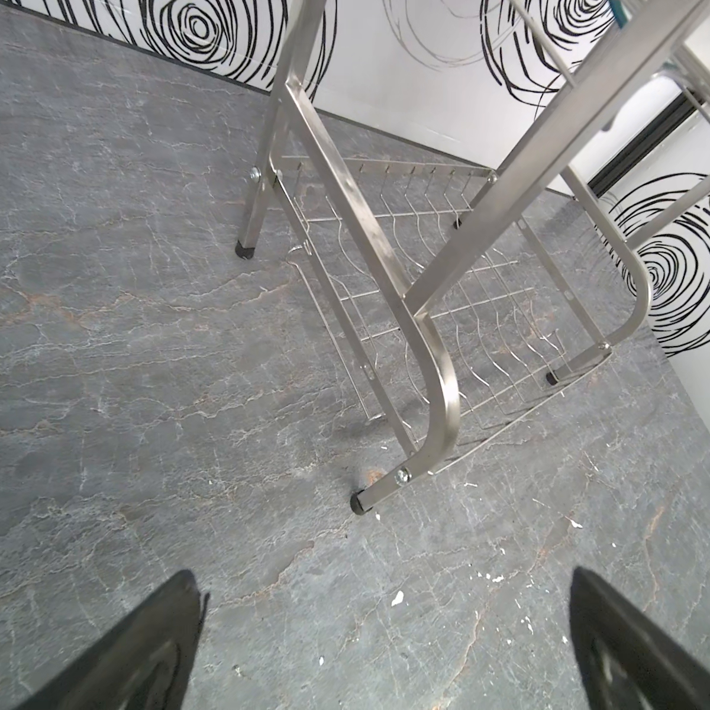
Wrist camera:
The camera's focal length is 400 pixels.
### Robot, how far forward along the gripper's axis is the dish rack located at x=468, y=329 from your fingertips? No need to be exact. Say it as you would aloud.
Thirty-seven centimetres

### Left or right of the gripper: the dish rack located at x=468, y=329?
Right

